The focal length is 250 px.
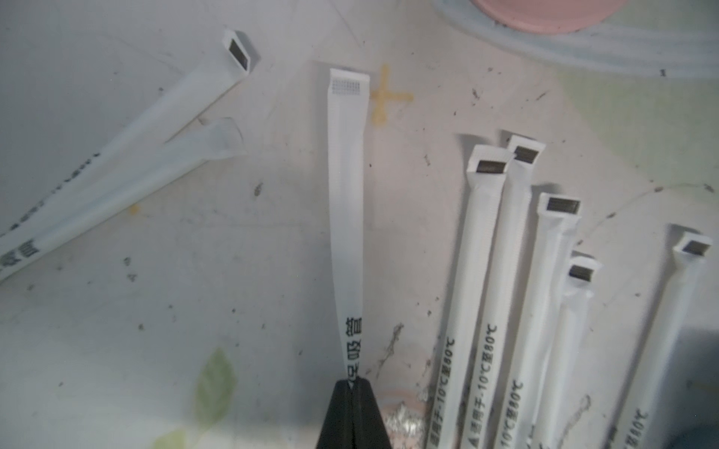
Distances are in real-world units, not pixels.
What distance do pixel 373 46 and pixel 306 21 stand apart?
0.096ft

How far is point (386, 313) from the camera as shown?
102mm

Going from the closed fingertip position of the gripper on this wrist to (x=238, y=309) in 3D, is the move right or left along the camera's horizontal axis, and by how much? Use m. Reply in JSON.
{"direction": "left", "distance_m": 0.046}

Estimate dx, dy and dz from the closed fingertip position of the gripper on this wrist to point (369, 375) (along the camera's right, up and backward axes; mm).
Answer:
(7, -1, -7)

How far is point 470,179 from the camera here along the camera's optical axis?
10.3cm

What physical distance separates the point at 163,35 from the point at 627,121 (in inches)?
7.56

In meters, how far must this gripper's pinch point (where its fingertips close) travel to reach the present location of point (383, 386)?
0.016

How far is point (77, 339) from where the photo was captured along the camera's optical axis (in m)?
0.102

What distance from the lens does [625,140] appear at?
10.3cm

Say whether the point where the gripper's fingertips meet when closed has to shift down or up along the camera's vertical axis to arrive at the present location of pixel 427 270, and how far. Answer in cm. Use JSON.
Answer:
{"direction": "up", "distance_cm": 3.9}

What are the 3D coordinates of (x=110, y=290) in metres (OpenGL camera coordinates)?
(-0.098, -0.019, -0.102)

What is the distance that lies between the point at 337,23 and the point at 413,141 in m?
0.055

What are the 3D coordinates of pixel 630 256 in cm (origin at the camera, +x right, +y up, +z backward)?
(11.6, -0.6, -10.4)

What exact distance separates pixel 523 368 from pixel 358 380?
68 mm

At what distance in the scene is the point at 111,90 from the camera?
0.102 meters

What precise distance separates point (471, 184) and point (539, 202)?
0.029m

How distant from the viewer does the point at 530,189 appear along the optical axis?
10.2 centimetres

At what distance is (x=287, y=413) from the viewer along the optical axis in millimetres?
102

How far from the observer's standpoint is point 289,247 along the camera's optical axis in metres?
0.102

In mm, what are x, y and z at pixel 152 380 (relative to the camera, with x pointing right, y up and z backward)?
(-81, -53, -102)

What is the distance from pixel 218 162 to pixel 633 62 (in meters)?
0.173

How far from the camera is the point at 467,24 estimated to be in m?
0.103
